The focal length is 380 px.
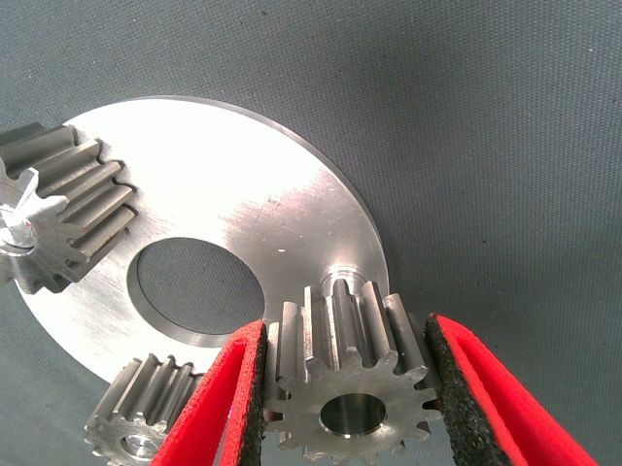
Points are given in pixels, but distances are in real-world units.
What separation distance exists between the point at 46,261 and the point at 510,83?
13.2 centimetres

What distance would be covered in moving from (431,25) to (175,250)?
105 mm

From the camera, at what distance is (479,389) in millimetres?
68

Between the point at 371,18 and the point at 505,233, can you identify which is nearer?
the point at 371,18

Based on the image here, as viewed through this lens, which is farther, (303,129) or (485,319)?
(485,319)

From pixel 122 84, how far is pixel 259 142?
4.3 cm

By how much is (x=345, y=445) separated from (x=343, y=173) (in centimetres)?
7.5

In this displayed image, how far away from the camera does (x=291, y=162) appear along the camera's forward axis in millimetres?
109

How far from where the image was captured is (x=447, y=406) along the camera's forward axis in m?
0.080

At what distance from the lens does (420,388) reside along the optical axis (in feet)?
0.266

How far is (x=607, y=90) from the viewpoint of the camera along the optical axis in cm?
9.9

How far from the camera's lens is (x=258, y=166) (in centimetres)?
11.1

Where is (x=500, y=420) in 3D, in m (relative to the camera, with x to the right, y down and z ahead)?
(0.031, 0.030, 0.062)

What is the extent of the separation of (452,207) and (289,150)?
5.4 centimetres

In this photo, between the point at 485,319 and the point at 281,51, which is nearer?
the point at 281,51

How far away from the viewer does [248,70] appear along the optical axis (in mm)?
103

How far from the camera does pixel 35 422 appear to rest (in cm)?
19.6

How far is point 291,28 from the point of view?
9.7 centimetres

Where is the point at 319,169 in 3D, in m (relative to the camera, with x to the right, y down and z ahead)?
(0.002, -0.021, 0.110)

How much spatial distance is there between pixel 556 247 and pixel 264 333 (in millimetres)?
101

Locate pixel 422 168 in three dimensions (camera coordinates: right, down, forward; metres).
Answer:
(0.033, -0.022, 0.113)
